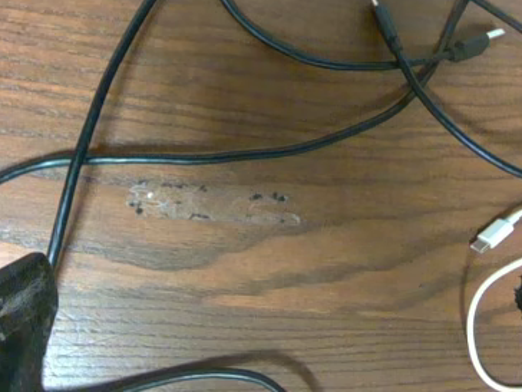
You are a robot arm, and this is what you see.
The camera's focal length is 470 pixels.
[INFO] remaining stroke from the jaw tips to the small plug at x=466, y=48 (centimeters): 18.3
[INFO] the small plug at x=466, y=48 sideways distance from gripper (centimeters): right by 10.3
